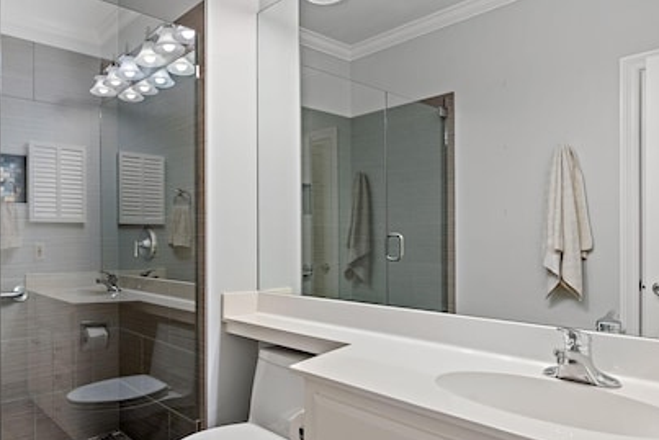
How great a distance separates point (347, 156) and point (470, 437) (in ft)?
4.13

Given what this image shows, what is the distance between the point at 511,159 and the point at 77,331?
76.2 inches

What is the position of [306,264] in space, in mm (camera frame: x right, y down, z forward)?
(-106, 193, 2031)

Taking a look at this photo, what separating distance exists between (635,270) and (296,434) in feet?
3.27

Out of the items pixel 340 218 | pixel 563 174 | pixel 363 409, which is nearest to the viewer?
pixel 363 409

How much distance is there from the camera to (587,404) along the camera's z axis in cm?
110

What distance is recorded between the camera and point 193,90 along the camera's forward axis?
6.65 feet

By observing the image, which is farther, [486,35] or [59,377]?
[59,377]

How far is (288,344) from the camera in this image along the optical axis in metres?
1.67

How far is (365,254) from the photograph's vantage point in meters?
1.81

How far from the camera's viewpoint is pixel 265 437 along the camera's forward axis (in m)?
1.56

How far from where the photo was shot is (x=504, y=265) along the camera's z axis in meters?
1.46

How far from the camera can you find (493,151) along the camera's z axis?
1496 millimetres

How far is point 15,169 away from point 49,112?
1.02 ft

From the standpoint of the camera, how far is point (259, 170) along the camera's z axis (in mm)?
2128

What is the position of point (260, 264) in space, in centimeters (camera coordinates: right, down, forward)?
(-31, 20, 208)

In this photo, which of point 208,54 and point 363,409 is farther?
point 208,54

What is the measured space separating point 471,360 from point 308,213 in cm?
96

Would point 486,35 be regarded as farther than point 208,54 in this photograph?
No

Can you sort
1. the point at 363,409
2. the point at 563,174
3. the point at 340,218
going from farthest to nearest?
the point at 340,218 → the point at 563,174 → the point at 363,409

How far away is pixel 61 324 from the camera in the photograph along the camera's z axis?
204 centimetres

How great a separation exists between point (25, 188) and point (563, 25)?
204 cm

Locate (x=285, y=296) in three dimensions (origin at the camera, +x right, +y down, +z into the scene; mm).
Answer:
(-191, 324, 1959)
